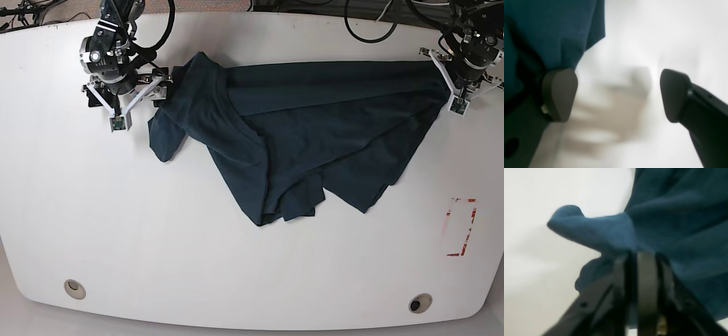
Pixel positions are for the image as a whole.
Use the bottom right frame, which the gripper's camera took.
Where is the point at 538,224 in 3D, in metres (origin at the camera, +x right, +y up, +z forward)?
(-0.067, 0.023, 0.218)

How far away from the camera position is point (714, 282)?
0.144m

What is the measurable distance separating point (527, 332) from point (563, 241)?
0.109 metres

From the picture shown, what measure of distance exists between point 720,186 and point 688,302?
0.087 metres

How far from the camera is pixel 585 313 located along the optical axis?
7.9cm

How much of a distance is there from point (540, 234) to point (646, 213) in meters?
0.106

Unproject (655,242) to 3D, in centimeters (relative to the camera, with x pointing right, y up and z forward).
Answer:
(2.7, 0.6, 15.7)

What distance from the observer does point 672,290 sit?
0.088m

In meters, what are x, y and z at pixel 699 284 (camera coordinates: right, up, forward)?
(0.055, -0.021, 0.147)

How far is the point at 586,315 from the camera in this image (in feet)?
0.254

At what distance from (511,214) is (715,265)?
0.187 m

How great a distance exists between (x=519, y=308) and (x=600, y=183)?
0.151 m

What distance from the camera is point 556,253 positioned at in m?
0.212

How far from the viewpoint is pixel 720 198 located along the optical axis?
137 mm

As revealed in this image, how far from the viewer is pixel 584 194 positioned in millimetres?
192

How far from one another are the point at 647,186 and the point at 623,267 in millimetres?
83

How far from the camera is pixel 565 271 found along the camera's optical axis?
20.9 cm

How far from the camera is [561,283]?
0.699 ft
